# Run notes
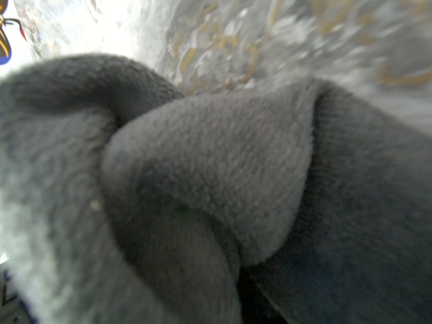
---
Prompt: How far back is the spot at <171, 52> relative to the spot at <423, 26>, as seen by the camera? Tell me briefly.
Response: About 5.3 cm.

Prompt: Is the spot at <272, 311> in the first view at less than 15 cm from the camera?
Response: yes

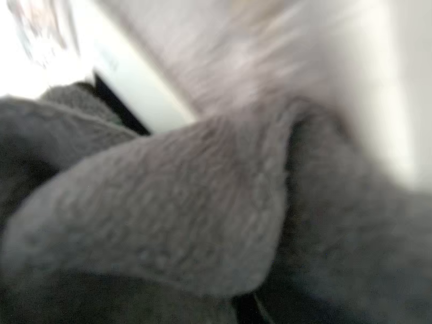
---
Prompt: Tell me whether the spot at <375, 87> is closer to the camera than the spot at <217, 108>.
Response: yes

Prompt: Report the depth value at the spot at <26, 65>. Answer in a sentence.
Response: I'd estimate 14.4 cm.

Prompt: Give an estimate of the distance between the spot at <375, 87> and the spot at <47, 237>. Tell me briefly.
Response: About 9.5 cm.

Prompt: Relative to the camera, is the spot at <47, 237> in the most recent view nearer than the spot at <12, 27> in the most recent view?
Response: yes

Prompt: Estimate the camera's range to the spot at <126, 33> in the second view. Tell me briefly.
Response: Depth: 6.2 cm.

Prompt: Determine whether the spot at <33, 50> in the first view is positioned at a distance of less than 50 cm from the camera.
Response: yes

